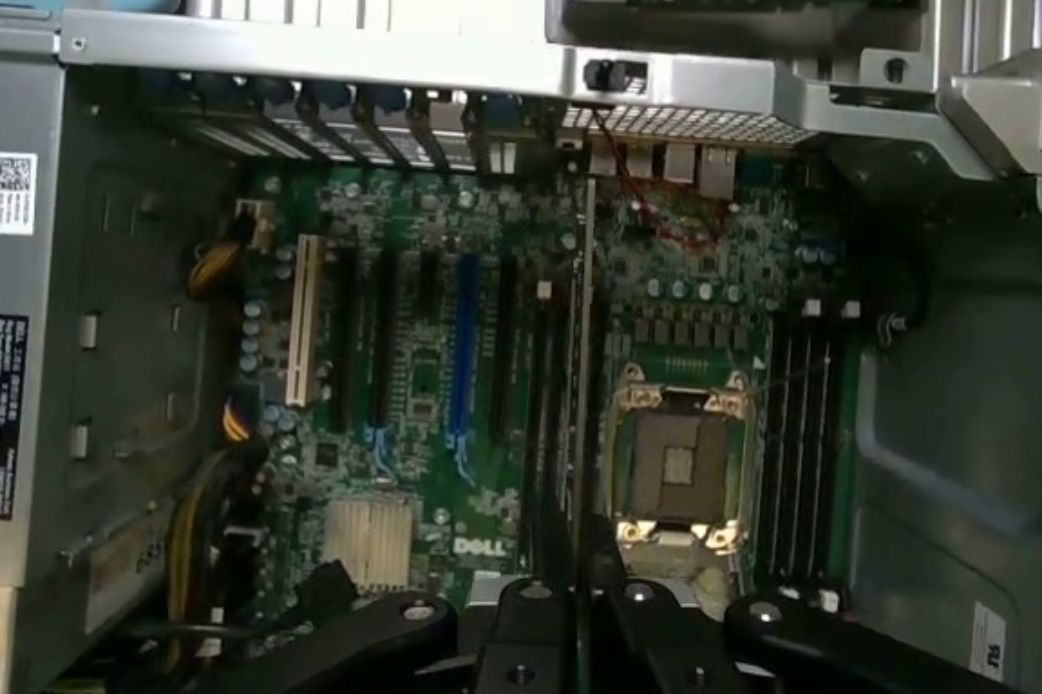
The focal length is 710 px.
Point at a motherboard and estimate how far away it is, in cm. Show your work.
Location: (393, 376)
Edges: (234, 388), (798, 383)
Apparent span = √((798 - 234)² + (388 - 383)²) = 564 px
Physical span ≈ 29.4 cm
Depth = focal length · physical span / apparent span = 710 · 29.4 / 564 = 37.0 cm
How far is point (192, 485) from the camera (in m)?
0.287
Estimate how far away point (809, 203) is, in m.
0.374
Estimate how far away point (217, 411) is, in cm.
36.0
